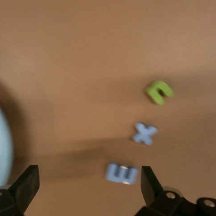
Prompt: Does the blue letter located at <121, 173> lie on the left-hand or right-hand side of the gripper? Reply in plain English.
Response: The answer is right.

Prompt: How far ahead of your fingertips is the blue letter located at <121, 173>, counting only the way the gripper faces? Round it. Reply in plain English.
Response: Around 6 cm forward.

